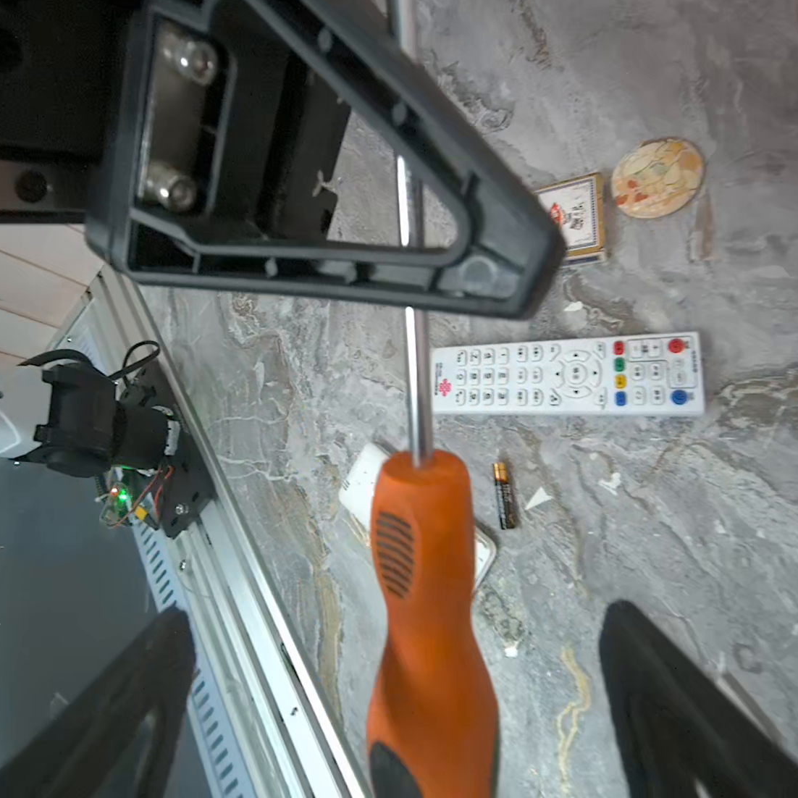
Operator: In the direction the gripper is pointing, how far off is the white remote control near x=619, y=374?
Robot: 21 cm or so.
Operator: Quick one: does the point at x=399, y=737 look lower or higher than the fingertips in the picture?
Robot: The point at x=399, y=737 is lower in the picture.
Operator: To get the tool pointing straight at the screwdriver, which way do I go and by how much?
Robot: The offset is 1 cm to the right and 2 cm down.
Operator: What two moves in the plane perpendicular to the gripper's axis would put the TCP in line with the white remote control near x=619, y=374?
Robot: The in-plane displacement from the gripper axis to the white remote control near x=619, y=374 amounts to 15 cm to the right and 6 cm down.
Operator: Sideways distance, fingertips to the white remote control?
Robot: Roughly 15 cm to the right for the white remote control.
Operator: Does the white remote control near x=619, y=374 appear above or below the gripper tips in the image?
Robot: The white remote control near x=619, y=374 appears above the gripper tips in the image.
